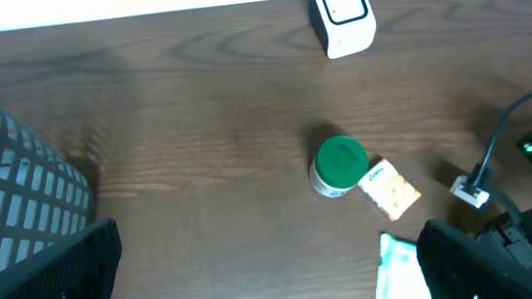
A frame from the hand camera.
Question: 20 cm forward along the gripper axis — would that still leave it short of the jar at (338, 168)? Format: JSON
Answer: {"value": true}

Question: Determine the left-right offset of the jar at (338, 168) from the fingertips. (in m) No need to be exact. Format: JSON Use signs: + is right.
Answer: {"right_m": 0.09}

